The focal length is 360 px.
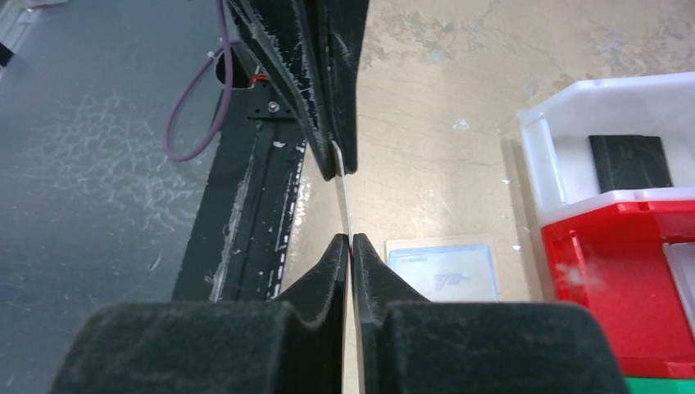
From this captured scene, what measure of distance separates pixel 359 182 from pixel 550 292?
8.46 inches

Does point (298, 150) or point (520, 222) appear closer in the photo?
point (520, 222)

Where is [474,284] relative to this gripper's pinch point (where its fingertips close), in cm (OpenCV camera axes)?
(11.3, 6.0, 18.0)

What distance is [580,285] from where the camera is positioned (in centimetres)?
28.1

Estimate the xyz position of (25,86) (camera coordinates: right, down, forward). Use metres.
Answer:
(-0.490, -0.173, 0.525)

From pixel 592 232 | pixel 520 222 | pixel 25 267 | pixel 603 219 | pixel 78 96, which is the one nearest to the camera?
pixel 603 219

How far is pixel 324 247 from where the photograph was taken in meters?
0.37

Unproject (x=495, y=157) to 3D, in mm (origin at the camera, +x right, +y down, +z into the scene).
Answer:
(153, -50, 385)

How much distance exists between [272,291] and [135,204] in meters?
0.20

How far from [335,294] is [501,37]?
475 millimetres

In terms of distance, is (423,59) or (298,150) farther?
(423,59)

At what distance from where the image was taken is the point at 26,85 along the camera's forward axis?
1.727 ft

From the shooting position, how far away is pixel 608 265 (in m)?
0.32

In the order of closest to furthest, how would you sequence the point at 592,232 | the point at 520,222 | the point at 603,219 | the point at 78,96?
the point at 603,219
the point at 592,232
the point at 520,222
the point at 78,96

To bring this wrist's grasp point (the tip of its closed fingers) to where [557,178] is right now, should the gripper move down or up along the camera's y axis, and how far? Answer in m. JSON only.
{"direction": "up", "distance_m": 0.037}

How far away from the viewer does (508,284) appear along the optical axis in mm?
331

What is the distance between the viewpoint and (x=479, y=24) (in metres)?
0.47

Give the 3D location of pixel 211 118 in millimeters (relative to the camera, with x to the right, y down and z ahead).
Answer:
(-182, -108, 453)

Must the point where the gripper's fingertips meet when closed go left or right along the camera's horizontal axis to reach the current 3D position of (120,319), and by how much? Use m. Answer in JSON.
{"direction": "left", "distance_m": 0.020}

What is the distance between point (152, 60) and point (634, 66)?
630 millimetres

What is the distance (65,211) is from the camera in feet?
1.40

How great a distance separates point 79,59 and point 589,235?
2.323 feet

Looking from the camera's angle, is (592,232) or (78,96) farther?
(78,96)

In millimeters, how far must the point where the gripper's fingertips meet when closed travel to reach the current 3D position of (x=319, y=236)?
231

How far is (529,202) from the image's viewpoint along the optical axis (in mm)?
360

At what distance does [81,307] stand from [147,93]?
0.940 ft

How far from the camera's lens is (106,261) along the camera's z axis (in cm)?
39.1
